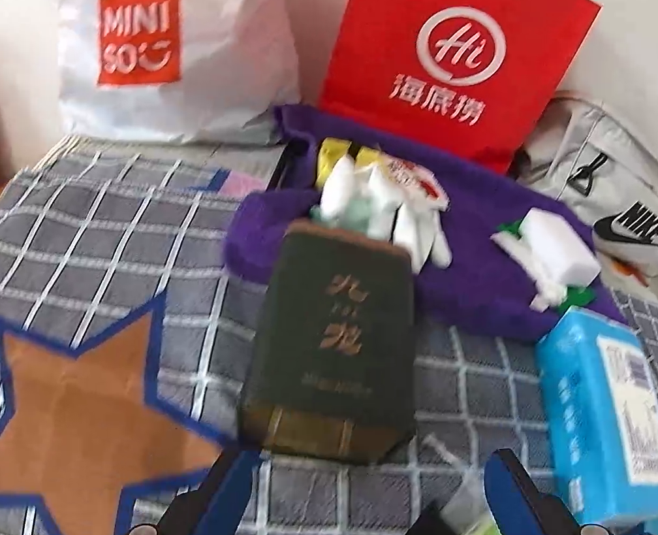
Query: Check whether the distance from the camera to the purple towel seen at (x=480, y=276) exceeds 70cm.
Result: No
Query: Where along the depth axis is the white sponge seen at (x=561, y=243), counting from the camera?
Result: Approximately 33.7cm.
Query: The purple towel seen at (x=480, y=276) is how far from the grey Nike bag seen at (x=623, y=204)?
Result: approx 26.6cm
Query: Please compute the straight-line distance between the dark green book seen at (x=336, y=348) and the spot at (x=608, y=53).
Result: Roughly 56.1cm.
